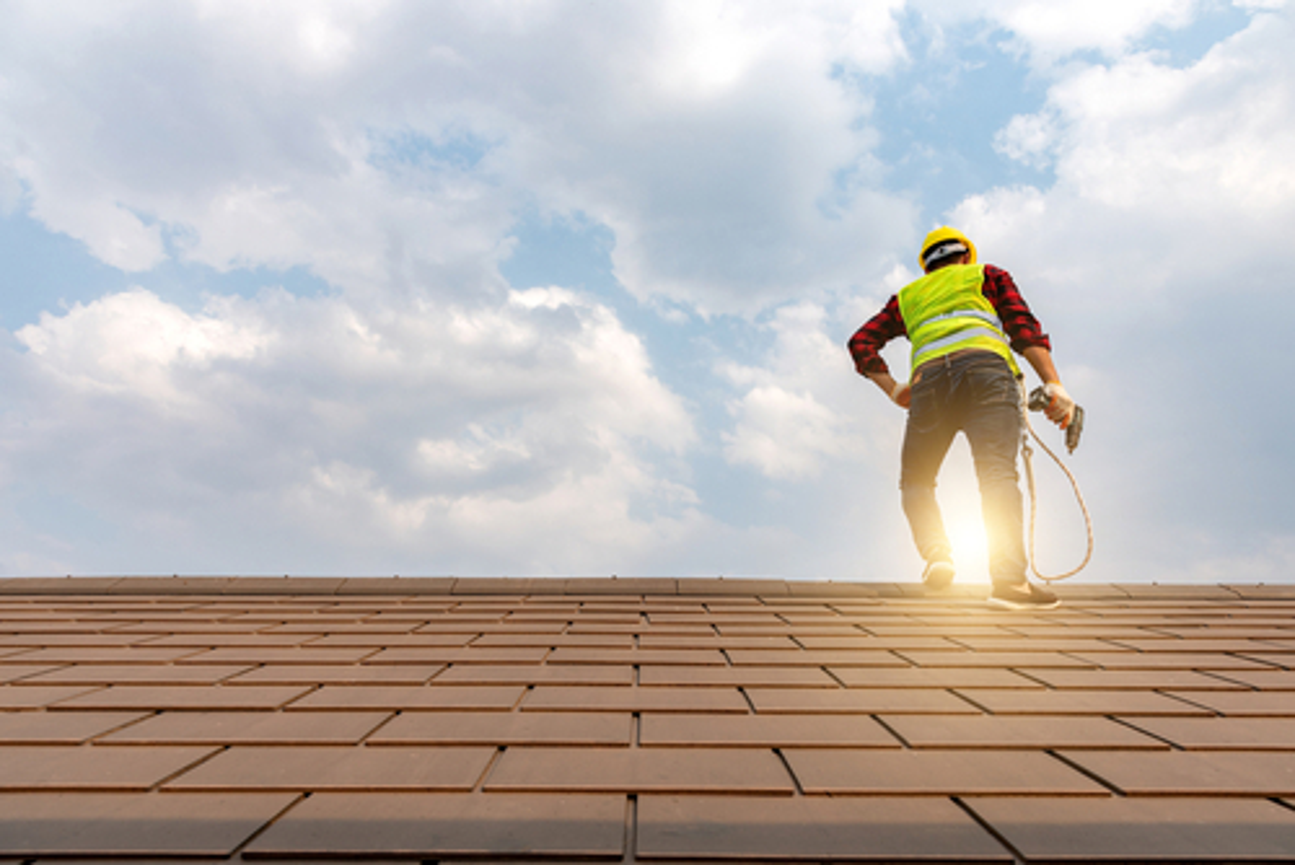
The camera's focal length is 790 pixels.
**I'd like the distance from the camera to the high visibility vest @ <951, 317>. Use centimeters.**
roughly 365.3 cm

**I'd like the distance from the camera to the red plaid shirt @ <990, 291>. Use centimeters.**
roughly 368.2 cm

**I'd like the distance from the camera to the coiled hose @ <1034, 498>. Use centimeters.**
roughly 362.5 cm

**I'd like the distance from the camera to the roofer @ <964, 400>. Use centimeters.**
roughly 355.9 cm

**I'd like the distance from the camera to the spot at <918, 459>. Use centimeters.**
roughly 376.9 cm

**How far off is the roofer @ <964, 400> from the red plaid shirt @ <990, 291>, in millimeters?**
roughly 556 mm

